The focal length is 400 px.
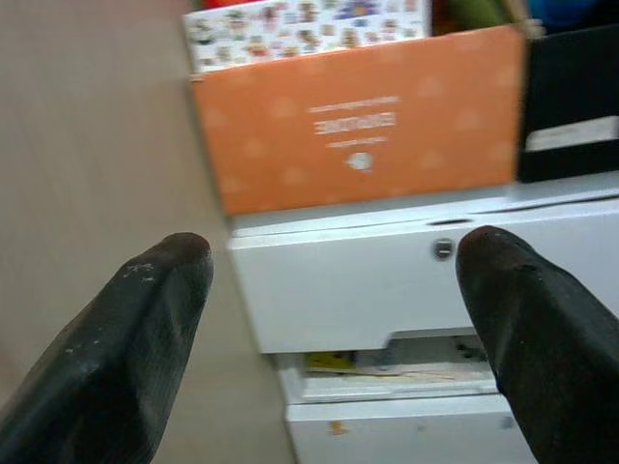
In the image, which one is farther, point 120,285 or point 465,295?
point 465,295

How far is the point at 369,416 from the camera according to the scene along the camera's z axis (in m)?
0.54

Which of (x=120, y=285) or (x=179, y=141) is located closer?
(x=120, y=285)

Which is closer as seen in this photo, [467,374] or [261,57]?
[261,57]

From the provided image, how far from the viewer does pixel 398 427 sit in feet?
1.75

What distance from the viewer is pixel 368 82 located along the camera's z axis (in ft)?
1.09

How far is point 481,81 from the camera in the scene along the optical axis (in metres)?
0.33

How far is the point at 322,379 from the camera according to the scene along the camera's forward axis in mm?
557

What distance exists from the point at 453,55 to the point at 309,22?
12.3 centimetres

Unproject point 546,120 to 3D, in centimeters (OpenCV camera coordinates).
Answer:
(20.0, -9.4, 33.4)

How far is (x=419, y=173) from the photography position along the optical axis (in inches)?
14.49

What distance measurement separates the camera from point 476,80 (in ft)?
1.07

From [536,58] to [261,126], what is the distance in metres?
0.23

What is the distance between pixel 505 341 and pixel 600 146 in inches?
13.73

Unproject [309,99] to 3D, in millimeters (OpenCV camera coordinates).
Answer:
(-2, -116, 345)

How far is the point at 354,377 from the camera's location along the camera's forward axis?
0.55m

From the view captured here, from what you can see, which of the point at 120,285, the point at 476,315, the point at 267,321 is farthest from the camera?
the point at 267,321

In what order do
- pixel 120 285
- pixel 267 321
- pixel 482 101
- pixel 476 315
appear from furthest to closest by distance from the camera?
pixel 267 321
pixel 482 101
pixel 476 315
pixel 120 285

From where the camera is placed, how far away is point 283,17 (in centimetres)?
33.5

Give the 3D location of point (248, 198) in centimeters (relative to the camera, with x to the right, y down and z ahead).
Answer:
(-6.5, -3.3, 40.0)

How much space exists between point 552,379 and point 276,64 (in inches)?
12.80

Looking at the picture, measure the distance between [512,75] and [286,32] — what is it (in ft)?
0.63

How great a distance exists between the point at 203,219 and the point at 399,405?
36.4 cm
